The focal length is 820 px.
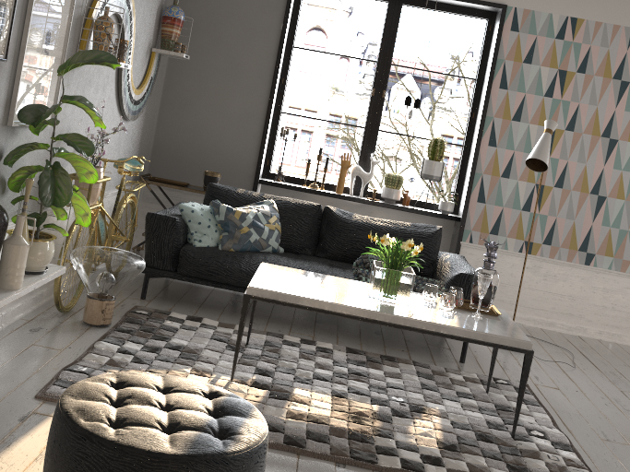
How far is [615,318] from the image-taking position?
23.2 ft

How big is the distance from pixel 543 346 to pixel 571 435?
2.01m

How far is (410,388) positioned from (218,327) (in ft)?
4.16

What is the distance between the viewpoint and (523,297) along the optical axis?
23.2 feet

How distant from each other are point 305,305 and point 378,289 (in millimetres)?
460

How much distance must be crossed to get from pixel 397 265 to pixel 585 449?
1.30 meters

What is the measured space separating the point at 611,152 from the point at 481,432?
360 centimetres

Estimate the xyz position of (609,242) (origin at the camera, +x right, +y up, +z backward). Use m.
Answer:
(2.47, -0.05, -7.00)

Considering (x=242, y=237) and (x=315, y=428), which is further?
(x=242, y=237)

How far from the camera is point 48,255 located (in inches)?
158

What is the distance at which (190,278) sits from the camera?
17.8 ft

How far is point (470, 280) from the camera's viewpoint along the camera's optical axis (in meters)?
5.42

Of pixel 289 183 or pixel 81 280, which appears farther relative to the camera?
pixel 289 183

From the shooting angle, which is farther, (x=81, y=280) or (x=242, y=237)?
(x=242, y=237)

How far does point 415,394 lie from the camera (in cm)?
459

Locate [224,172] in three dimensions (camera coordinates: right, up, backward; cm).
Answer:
(-78, 55, -702)

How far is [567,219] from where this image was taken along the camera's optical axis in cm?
699

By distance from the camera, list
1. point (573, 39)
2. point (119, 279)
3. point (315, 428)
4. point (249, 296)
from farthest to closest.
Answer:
point (573, 39) → point (119, 279) → point (249, 296) → point (315, 428)

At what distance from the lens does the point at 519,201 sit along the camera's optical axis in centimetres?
698

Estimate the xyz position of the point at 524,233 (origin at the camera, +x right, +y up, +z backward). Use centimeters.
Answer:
(177, 3, -701)

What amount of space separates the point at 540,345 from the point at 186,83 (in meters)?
3.59

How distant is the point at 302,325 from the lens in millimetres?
5627

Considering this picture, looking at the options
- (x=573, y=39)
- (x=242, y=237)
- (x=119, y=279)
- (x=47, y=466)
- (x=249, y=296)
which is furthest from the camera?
(x=573, y=39)
